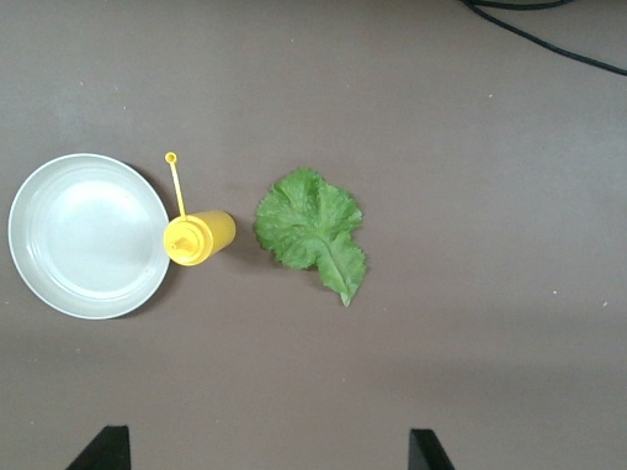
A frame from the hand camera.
If the robot turns its camera a little to the left, does the yellow squeeze bottle located at (198, 235) move toward the middle of the view? Yes
Suppose each object is pasted where the other one was. Is the yellow squeeze bottle located at (198, 235) now to the left or right of the green lettuce leaf? Right
